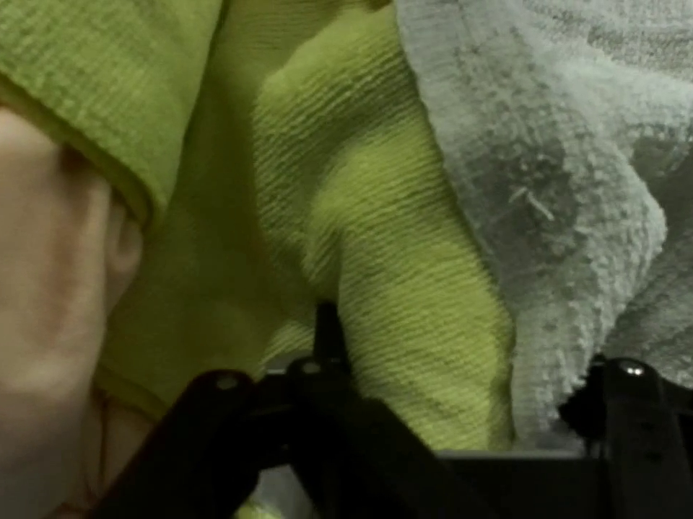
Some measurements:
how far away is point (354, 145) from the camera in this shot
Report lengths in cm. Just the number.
13.0

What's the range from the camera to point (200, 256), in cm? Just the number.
15.7

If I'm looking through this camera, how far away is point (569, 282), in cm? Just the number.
11.4

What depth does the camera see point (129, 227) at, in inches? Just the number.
4.7

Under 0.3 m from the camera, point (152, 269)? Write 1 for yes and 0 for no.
1

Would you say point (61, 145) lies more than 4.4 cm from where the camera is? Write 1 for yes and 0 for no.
1

